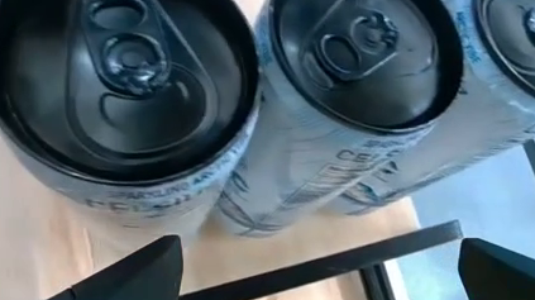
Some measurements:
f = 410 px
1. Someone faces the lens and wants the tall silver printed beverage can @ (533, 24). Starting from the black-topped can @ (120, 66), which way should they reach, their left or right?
left
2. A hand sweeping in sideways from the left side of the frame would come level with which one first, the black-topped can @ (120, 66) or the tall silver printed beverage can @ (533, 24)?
the black-topped can
